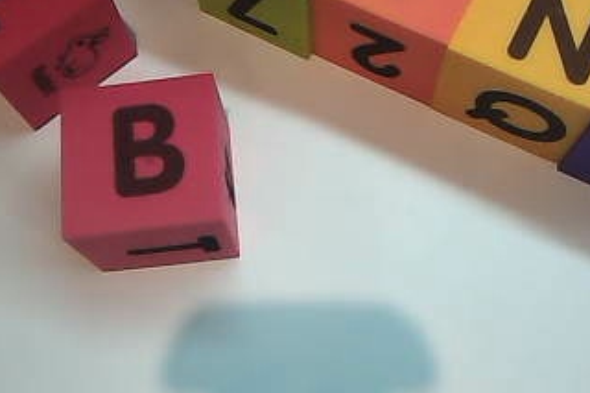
### To tow the red block located at <148, 192> closer to the centre of the photo, which side of it should the rope be tied to, left or right?
Right.

### Panning which way, left or right, would bring the red block located at <148, 192> through the centre of the view before it exits?
Left.

### If the yellow block located at <554, 17> slid sideways at a constant speed, which way, left or right, would get it out of the photo later?
Left.

### Suppose the left side of the image were blacked out. Would the yellow block located at <554, 17> be hidden?
No.

